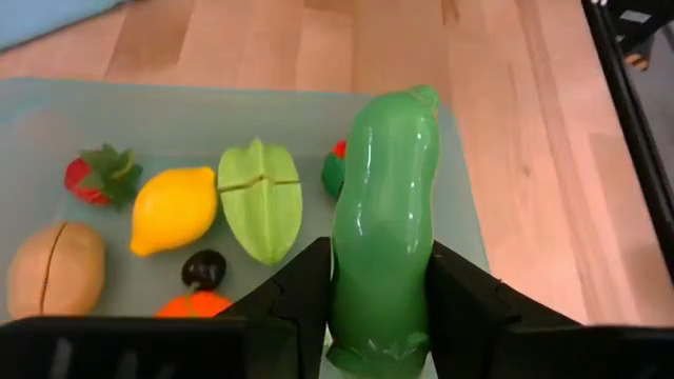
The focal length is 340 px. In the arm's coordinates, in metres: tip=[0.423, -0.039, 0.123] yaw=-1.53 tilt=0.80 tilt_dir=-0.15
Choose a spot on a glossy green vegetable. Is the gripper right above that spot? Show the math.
Glossy green vegetable: at (383, 221)
Going straight down, the gripper lands at: (371, 252)
Gap right in the image ≈ -0.004 m
Gap up in the image ≈ 0.000 m
Image right, in the arm's axes = (cos(yaw), sin(yaw)) = (cos(-1.53), sin(-1.53)) = (0.041, -0.999)
Image up, in the arm's axes = (-sin(yaw), cos(yaw)) = (0.999, 0.041)
Move = gap right × image right + gap up × image up = -0.004 × (0.041, -0.999) + 0.000 × (0.999, 0.041) = (0.000, 0.004) m
Target = tip + move = (0.423, -0.039) + (0.000, 0.004) = (0.423, -0.035) m
Distance to move = √(0.000² + 0.004²) = 0.004 m
Lined up (within 0.02 m)? 0.004 < 0.02, so yes
